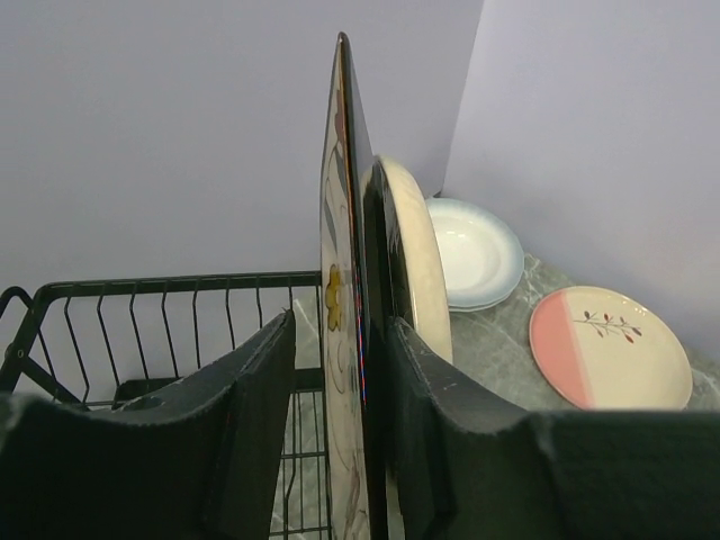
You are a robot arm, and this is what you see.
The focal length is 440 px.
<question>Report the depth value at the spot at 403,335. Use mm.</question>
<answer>120 mm</answer>
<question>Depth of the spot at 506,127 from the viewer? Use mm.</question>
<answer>654 mm</answer>
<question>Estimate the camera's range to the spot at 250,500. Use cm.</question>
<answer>9.1 cm</answer>
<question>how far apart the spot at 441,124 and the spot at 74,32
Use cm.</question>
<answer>51.3 cm</answer>
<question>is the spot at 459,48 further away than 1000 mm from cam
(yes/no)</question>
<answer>no</answer>
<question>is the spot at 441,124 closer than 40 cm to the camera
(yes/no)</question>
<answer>no</answer>
